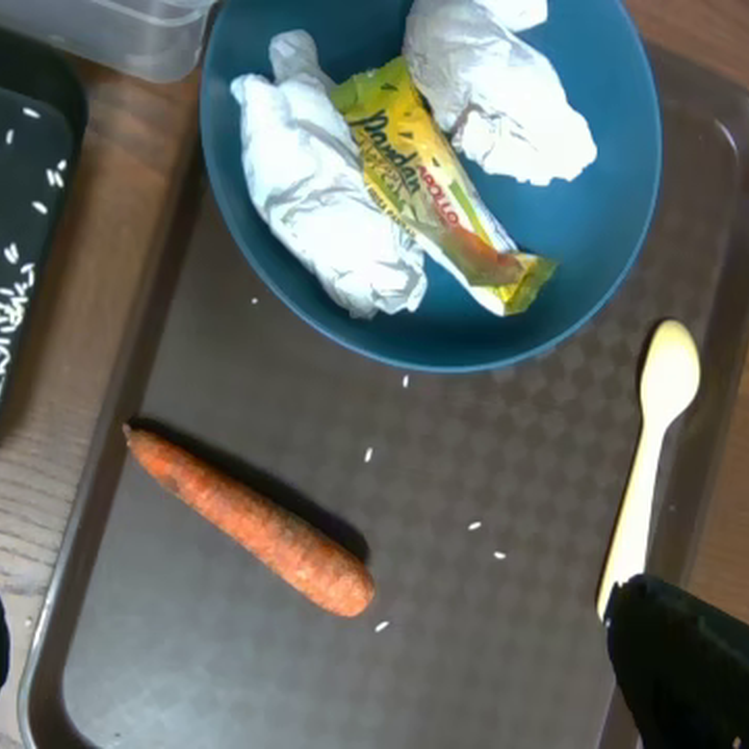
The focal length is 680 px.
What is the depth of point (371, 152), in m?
0.290
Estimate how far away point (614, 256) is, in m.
0.298
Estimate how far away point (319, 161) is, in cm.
28.7
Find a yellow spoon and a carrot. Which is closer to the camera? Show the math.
Yellow spoon: at (668, 377), depth ~ 34.7 cm
Carrot: at (304, 558), depth ~ 28.9 cm
Compare the depths: 28.9 < 34.7
Closer to the camera: carrot
